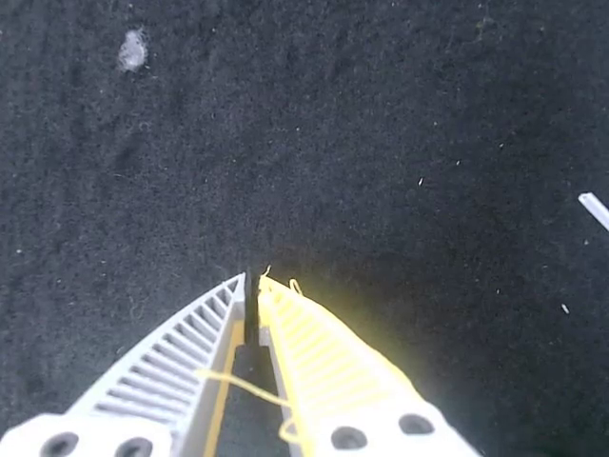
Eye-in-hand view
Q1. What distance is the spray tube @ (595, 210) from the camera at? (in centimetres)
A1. Close to 13.8 centimetres.

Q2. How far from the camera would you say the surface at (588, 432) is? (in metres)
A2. Depth: 0.133 metres.

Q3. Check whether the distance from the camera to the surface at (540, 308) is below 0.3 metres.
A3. yes

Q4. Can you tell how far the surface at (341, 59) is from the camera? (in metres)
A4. I'd say 0.146 metres.

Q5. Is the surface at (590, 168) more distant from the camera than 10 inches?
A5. no

